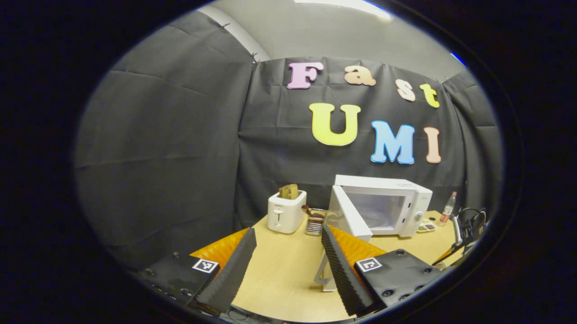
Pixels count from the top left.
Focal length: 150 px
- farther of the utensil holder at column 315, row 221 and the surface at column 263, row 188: the surface at column 263, row 188
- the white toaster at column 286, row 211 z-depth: 55.2cm
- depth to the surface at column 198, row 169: 64.2cm
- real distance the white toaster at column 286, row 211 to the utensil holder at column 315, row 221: 14.3cm
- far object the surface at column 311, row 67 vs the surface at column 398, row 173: the surface at column 311, row 67
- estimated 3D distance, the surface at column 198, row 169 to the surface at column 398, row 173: 125.9cm
